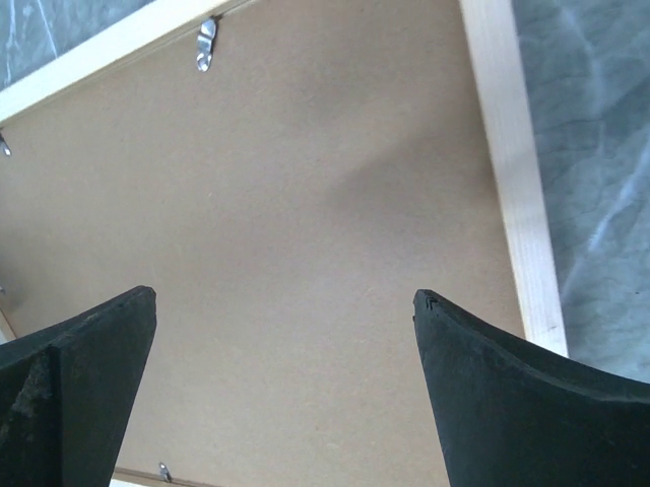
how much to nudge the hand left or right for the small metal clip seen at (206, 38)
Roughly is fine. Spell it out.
Left four centimetres.
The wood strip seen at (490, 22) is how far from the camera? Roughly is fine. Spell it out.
Sixteen centimetres.
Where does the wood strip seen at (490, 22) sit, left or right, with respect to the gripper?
Right.
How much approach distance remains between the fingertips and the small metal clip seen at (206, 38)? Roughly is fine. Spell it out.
Thirteen centimetres.
